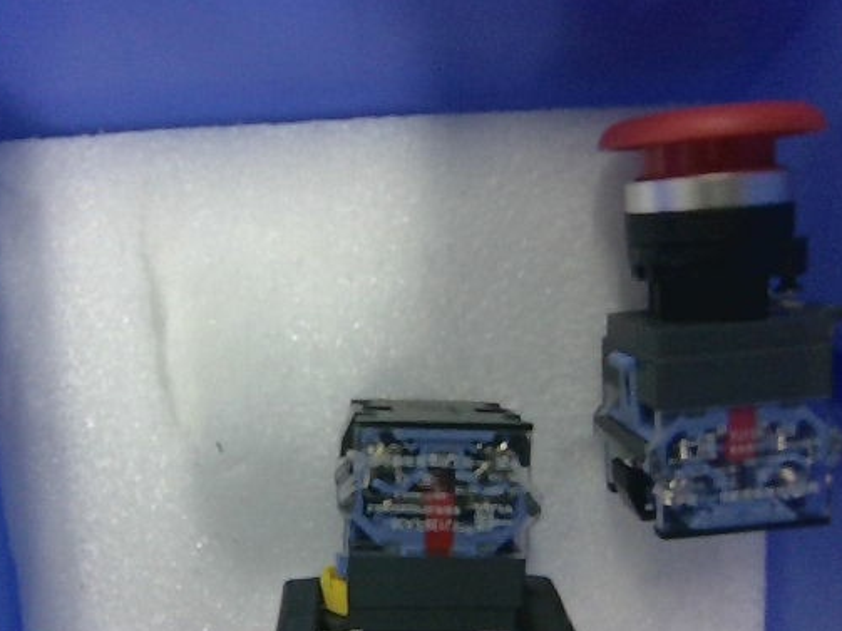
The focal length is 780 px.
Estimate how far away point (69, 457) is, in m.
0.179
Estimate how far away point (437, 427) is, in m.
0.149
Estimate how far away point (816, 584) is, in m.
0.164
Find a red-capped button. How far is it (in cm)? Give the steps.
Position in the image: (708, 139)
Edges: (710, 105), (716, 170)
Span in the image = sqrt((716 - 710)^2 + (170 - 105)^2) = 65 px
Actual span ≈ 1.2 cm
Distance = focal length * actual span / span in the image = 780 * 1.2 / 65 = 14.4 cm
